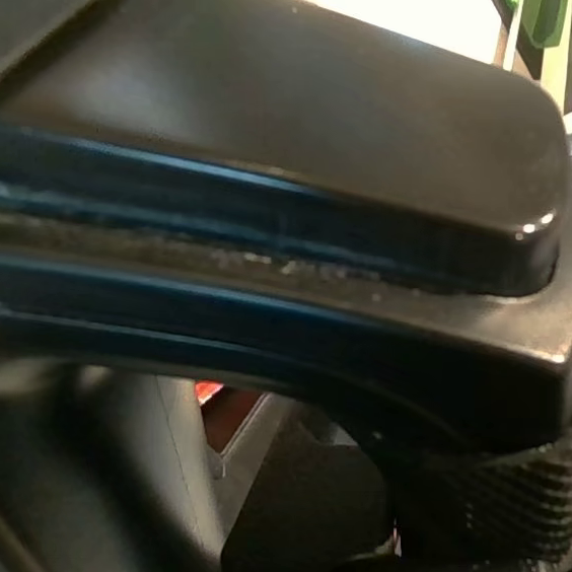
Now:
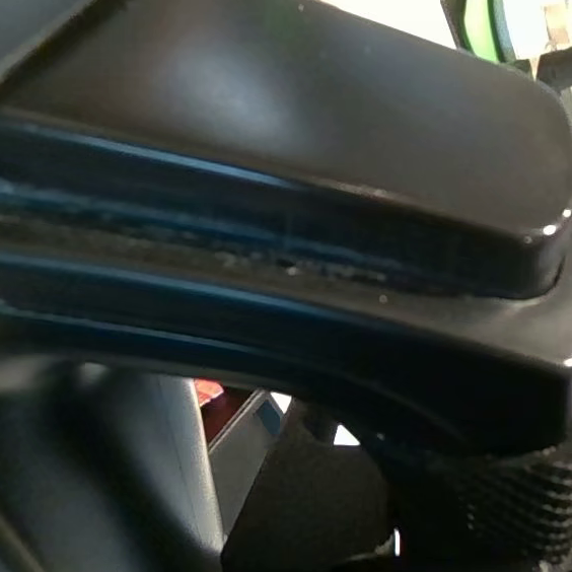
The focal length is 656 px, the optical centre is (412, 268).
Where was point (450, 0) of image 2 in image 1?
out of view
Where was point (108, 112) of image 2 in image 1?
on the gripper
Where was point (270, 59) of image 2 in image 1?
on the gripper
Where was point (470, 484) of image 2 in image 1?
on the gripper
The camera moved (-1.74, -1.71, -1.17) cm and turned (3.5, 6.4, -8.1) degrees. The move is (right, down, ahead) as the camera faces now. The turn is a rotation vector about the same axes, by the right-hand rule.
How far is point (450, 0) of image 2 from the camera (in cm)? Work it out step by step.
Same point in image 1: out of view, so can't triangulate
Estimated depth: about 80.3 cm
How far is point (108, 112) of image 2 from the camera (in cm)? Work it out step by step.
Same point in image 1: it moves with the camera, so can't triangulate
Estimated depth: about 5.1 cm
